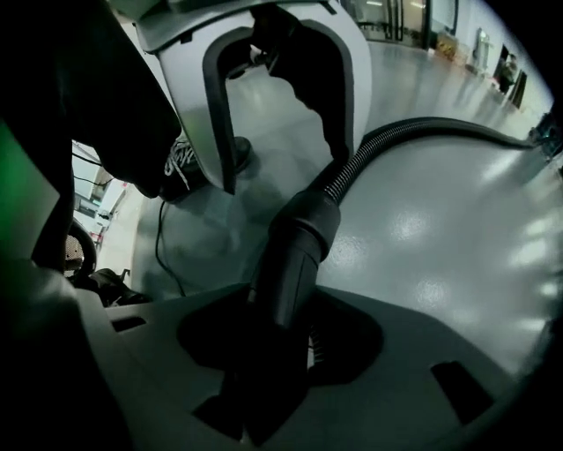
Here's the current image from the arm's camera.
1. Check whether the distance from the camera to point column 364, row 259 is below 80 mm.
no
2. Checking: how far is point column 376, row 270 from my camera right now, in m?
approx. 0.151 m
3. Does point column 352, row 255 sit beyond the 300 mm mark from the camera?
no
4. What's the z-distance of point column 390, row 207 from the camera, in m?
approx. 0.173 m
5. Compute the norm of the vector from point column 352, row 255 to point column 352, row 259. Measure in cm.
approx. 0.5 cm
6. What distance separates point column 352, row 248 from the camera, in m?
approx. 0.168 m
